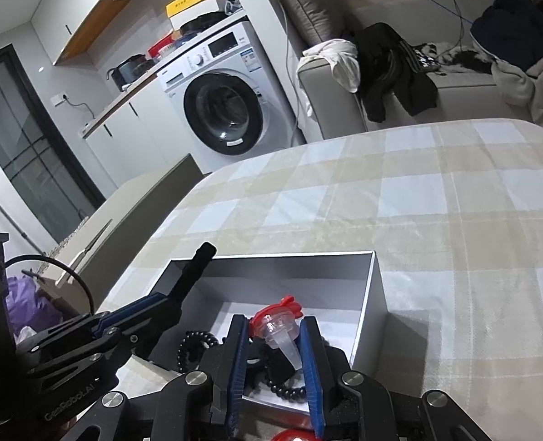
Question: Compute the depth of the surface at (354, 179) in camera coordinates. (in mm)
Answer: Approx. 344 millimeters

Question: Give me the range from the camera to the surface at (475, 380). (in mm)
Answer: Approx. 114 millimeters

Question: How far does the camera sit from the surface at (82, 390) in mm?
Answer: Approx. 92 millimeters

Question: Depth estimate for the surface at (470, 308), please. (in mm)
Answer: Approx. 153 millimeters

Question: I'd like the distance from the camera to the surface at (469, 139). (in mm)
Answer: Approx. 310 millimeters

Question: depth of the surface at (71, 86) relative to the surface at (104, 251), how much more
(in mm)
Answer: Approx. 1327 millimeters

